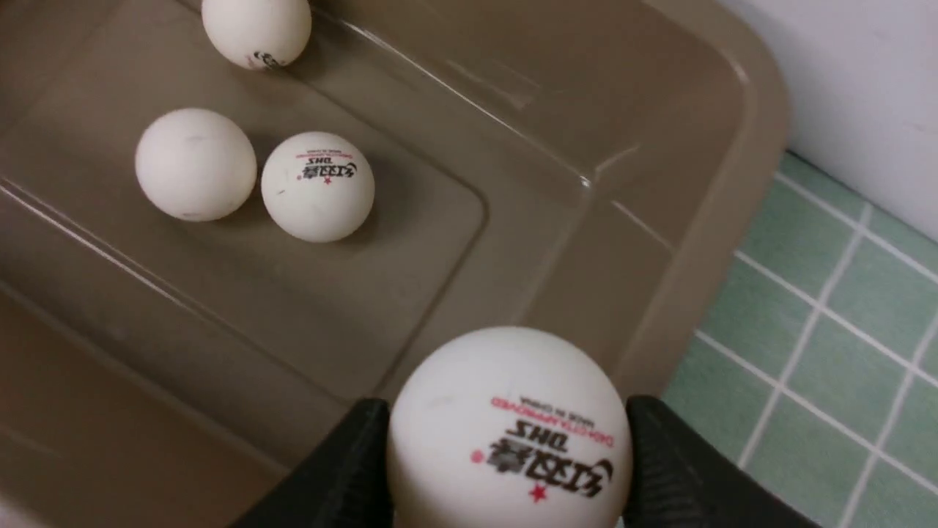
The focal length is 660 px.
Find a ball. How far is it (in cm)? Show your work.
Location: (509, 441)
Opposite edges: (390, 427), (628, 427)
Size in the image = 628 - 390 = 238 px
Actual size ~ 3.6 cm
Depth = focal length * actual size / size in the image = 660 * 3.6 / 238 = 10.0 cm
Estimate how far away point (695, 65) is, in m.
0.211
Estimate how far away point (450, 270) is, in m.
0.265
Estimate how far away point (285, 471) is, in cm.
24.0
